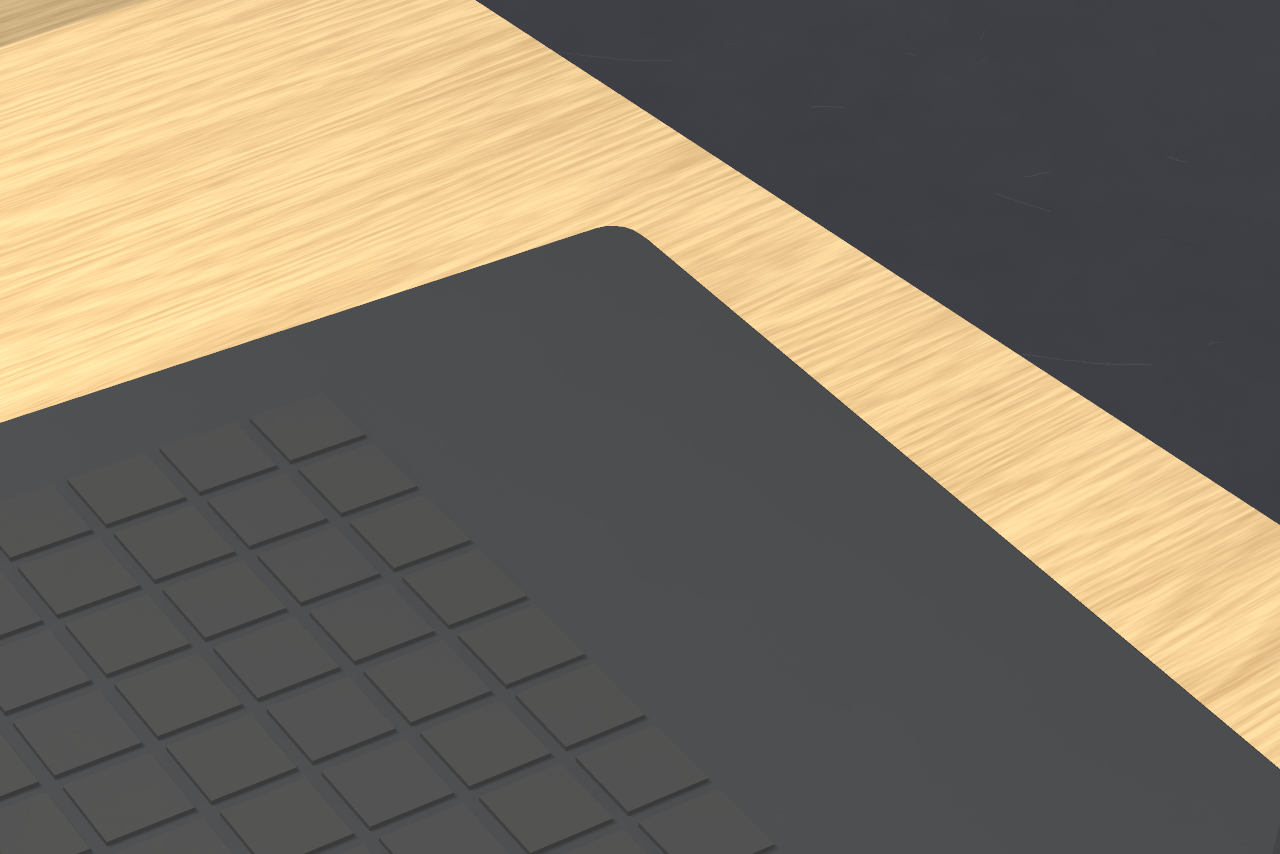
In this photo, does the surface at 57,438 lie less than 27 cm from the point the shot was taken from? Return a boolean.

false

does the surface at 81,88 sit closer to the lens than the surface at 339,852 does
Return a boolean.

false

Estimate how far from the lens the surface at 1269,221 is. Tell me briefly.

Roughly 192.4 cm from the viewpoint.

